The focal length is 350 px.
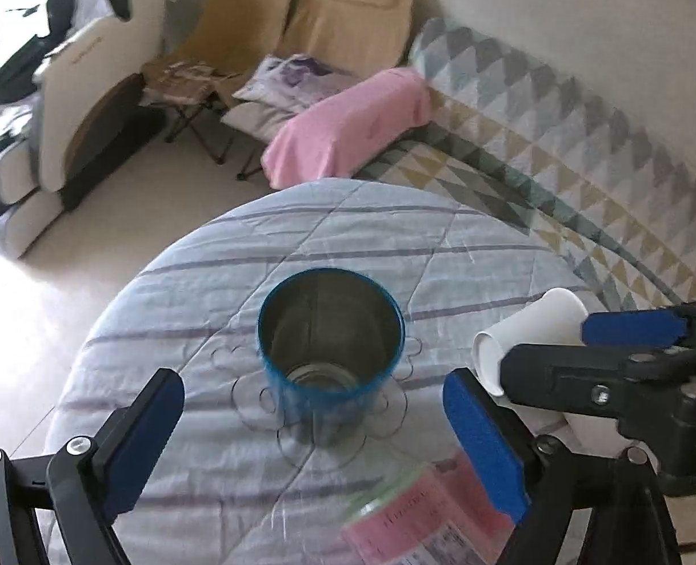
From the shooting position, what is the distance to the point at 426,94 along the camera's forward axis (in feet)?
3.42

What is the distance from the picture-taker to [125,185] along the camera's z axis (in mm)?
1326

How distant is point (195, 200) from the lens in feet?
4.40

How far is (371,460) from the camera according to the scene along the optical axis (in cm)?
21.5

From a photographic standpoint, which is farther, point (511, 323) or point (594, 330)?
point (511, 323)

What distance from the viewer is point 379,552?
13.9 centimetres

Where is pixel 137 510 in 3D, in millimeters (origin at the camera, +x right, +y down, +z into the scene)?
(-129, 149, 160)

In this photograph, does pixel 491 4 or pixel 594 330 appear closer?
pixel 594 330

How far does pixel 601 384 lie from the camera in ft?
0.22

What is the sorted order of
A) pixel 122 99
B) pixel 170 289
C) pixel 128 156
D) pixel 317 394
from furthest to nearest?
pixel 128 156, pixel 122 99, pixel 170 289, pixel 317 394

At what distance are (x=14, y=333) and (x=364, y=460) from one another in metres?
1.34

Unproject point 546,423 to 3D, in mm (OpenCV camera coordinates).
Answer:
(170, 118, 245)

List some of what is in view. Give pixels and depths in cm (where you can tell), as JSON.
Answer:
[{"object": "massage chair", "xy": [85, 88], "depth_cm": 92.6}, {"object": "sofa", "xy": [576, 139], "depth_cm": 90.7}, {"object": "pink blanket", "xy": [348, 133], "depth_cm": 77.1}, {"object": "blue steel cup", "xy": [331, 356]}, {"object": "round table", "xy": [216, 470], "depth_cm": 19.2}]

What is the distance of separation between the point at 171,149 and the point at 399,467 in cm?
178.4

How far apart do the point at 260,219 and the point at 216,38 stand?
1.65 meters

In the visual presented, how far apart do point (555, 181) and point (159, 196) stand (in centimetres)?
154.2

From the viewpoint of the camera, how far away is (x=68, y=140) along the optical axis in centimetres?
96.5

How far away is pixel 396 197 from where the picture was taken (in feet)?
1.24
